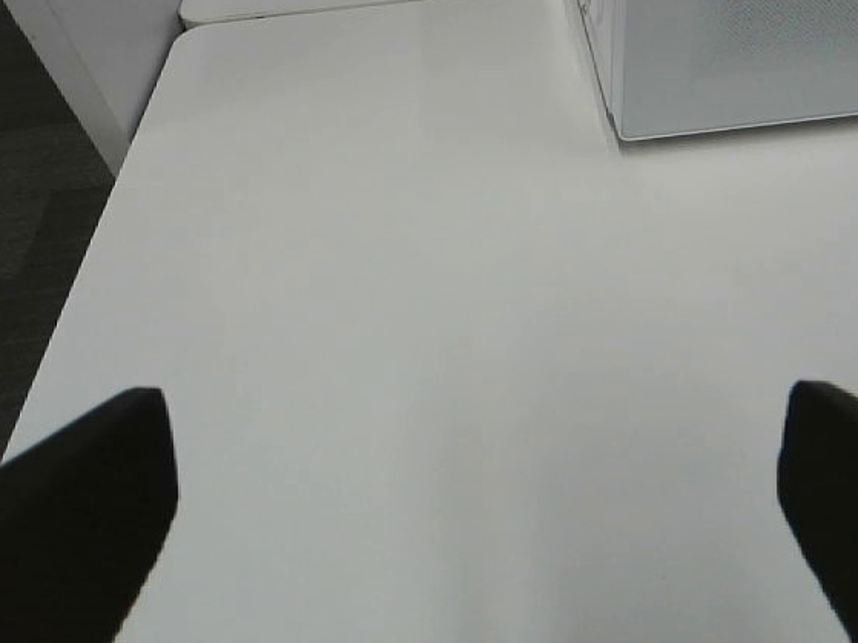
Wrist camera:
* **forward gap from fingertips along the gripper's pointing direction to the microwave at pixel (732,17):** 14.7 in
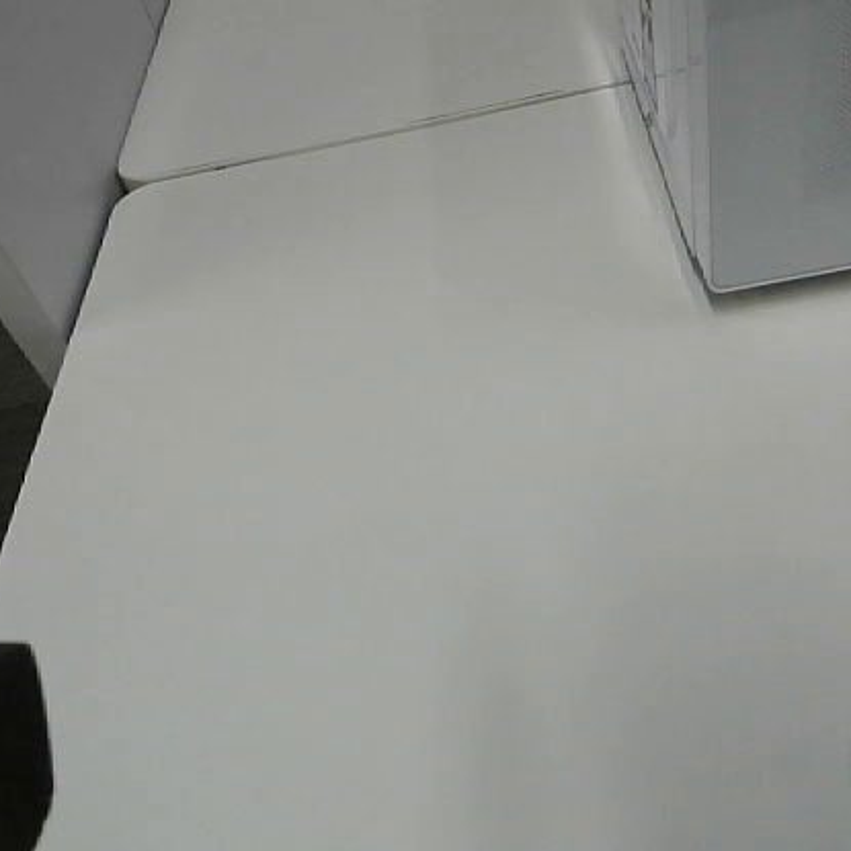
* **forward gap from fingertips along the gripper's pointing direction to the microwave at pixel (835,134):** 14.6 in
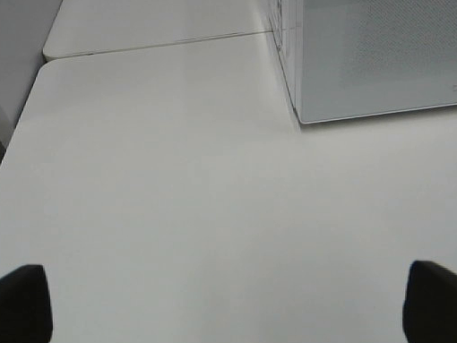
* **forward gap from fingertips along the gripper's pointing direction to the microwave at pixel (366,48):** 14.1 in
